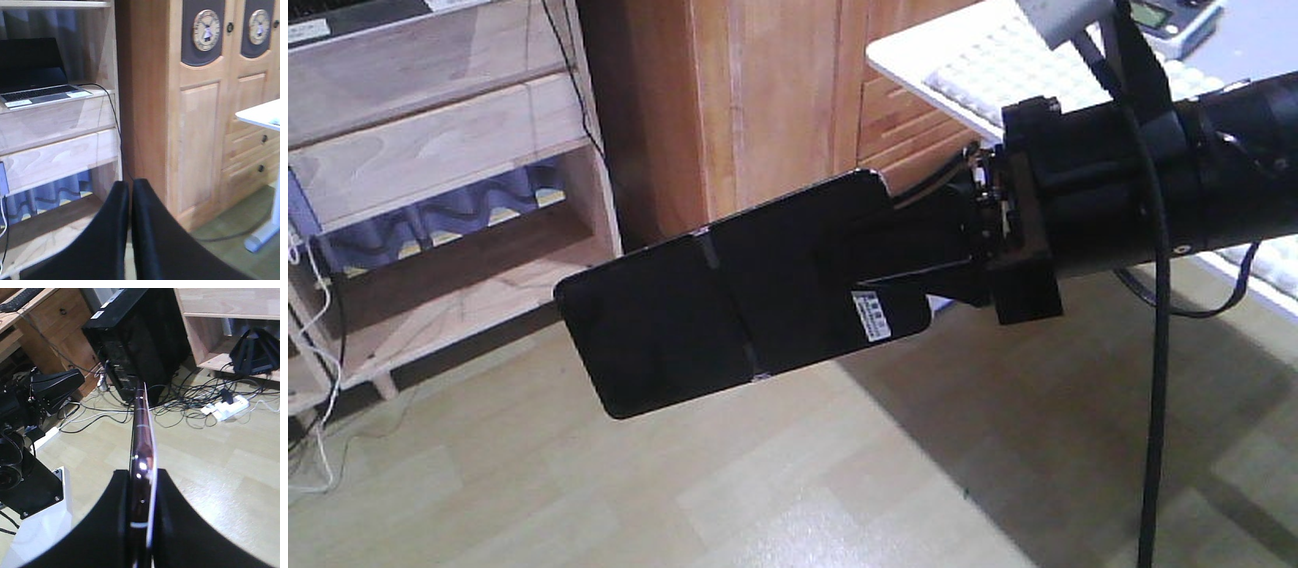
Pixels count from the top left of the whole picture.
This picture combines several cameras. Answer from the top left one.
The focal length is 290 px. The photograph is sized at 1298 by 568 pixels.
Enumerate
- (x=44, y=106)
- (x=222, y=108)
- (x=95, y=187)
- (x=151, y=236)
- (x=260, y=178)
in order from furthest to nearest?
1. (x=260, y=178)
2. (x=95, y=187)
3. (x=222, y=108)
4. (x=44, y=106)
5. (x=151, y=236)

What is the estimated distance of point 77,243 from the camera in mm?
75

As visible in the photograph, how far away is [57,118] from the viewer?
3.494 feet

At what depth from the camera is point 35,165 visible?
106.6 centimetres

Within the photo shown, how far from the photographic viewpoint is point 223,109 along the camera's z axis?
139.6 centimetres

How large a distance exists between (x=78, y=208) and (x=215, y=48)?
1.031m

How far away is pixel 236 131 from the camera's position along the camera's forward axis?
1.529m

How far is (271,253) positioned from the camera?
1378mm

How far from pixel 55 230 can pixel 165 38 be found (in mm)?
987

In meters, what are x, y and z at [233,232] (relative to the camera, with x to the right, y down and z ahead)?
(0.472, 0.469, 1.519)

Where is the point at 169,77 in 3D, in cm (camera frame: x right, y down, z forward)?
(11.4, -23.9, 110.9)

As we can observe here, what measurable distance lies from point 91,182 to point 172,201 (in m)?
0.517

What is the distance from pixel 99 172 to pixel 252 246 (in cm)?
81.7

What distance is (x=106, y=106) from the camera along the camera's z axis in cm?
117.2

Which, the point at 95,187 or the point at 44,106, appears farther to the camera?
the point at 95,187

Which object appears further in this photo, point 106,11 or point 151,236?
point 106,11

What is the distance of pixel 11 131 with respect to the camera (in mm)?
980
